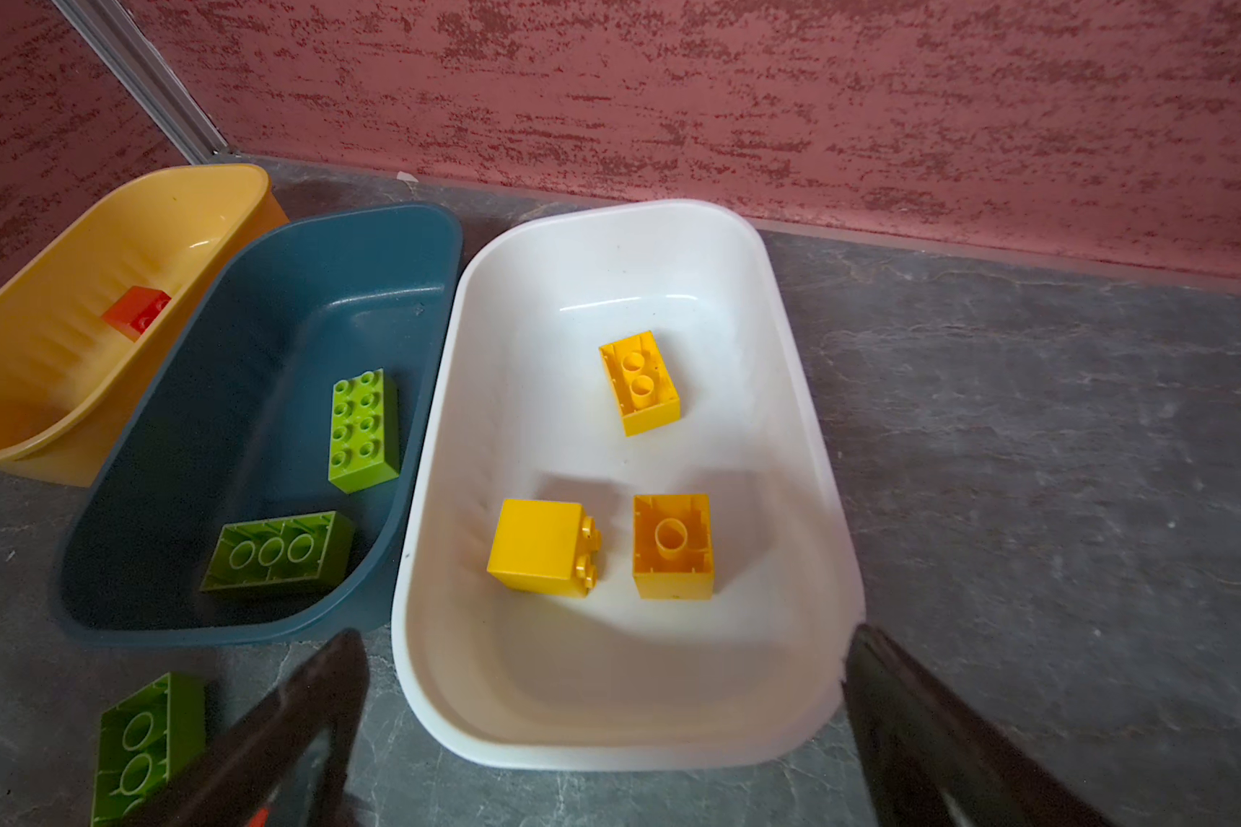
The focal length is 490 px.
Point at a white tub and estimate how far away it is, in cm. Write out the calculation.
Location: (625, 705)
Edges: (617, 206), (631, 770)
Size in the image = √((631 - 617)² + (770 - 206)²) = 564 px
Actual size ≈ 24.4 cm
Depth = focal length · actual size / size in the image = 490 · 24.4 / 564 = 21.2 cm
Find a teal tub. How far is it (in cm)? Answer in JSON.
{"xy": [251, 411], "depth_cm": 31.3}
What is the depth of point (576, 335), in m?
0.316
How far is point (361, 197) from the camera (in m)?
0.456
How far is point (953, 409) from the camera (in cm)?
25.3
